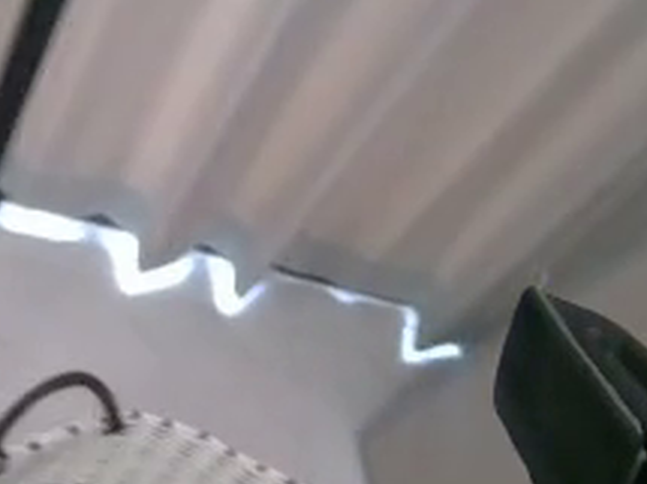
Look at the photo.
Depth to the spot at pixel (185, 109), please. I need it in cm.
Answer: Roughly 148.6 cm.
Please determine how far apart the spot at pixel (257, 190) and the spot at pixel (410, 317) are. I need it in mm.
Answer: Roughly 446 mm.
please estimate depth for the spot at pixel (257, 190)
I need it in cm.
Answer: Roughly 161.0 cm.
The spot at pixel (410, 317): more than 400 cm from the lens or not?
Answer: No.
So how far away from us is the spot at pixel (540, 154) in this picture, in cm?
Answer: Roughly 161.3 cm.
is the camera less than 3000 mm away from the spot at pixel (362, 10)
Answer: Yes.
